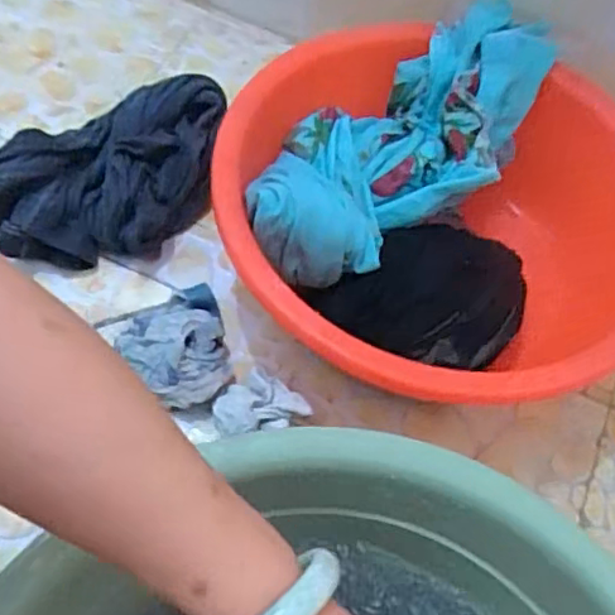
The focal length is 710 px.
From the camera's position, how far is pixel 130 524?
272mm

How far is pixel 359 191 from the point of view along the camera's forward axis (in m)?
0.633

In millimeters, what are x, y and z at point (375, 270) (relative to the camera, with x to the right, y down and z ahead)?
(58, -31, 607)

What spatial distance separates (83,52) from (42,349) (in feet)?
2.055

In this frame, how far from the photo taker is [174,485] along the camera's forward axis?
0.906 ft

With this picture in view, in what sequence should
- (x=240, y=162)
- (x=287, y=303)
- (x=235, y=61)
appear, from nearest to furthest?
(x=287, y=303) < (x=240, y=162) < (x=235, y=61)

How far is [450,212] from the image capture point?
730 mm

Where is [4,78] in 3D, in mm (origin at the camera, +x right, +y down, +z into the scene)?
(-311, -235, 750)

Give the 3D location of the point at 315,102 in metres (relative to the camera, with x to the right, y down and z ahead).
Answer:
(0.008, -0.193, 0.679)

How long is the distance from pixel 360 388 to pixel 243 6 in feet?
1.563

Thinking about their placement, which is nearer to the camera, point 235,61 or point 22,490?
point 22,490

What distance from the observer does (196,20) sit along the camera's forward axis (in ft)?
2.720

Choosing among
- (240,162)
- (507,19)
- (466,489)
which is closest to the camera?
(466,489)

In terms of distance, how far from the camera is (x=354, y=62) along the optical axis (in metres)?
0.676

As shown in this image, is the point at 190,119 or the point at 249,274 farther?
the point at 190,119

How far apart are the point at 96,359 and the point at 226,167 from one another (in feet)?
1.087

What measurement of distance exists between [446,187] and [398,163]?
0.049 meters

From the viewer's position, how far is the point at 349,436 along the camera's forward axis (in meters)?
0.452

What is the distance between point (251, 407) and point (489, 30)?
41.5 cm

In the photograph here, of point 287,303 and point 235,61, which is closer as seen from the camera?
point 287,303

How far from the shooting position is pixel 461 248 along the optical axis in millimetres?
659

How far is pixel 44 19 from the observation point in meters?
0.799

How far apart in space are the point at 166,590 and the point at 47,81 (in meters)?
0.629
